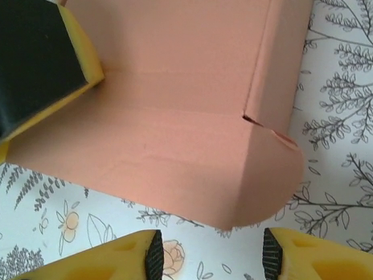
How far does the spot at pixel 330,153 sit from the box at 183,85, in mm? Around 70 mm
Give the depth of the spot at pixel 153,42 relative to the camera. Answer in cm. Around 14.3 cm
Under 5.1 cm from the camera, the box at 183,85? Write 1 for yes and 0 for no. 0
